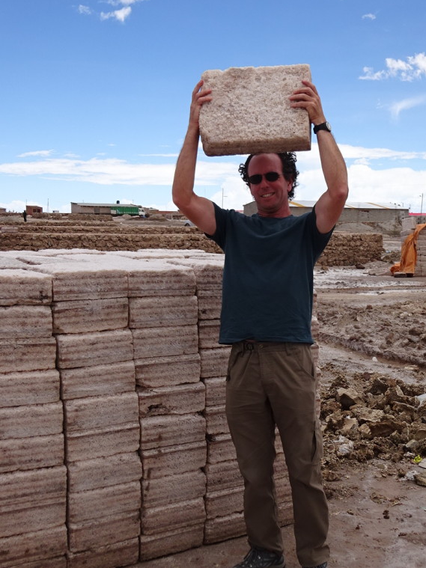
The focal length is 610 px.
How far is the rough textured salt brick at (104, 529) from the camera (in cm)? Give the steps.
Opposite edges: (68, 540), (140, 524)
Real size ≈ 40.0 cm
Size in pixels = √((140 − 68)² + (540 − 524)²) = 74 px
Distance from the camera = focal length × real size ÷ size in pixels = 610 × 40.0 ÷ 74 = 329.7 cm
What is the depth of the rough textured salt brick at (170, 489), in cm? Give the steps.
Opposite edges: (142, 495), (205, 483)
Real size ≈ 37.4 cm
Size in pixels = √((205 − 142)² + (495 − 483)²) = 64 px
Distance from the camera = focal length × real size ÷ size in pixels = 610 × 37.4 ÷ 64 = 356.5 cm
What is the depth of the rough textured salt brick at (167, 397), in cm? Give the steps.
Opposite edges: (138, 404), (205, 396)
Real size ≈ 38.3 cm
Size in pixels = √((205 − 138)² + (404 − 396)²) = 67 px
Distance from the camera = focal length × real size ÷ size in pixels = 610 × 38.3 ÷ 67 = 348.7 cm
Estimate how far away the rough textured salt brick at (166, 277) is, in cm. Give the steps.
Opposite edges: (128, 280), (194, 278)
Real size ≈ 37.1 cm
Size in pixels = √((194 − 128)² + (280 − 278)²) = 66 px
Distance from the camera = focal length × real size ÷ size in pixels = 610 × 37.1 ÷ 66 = 342.9 cm
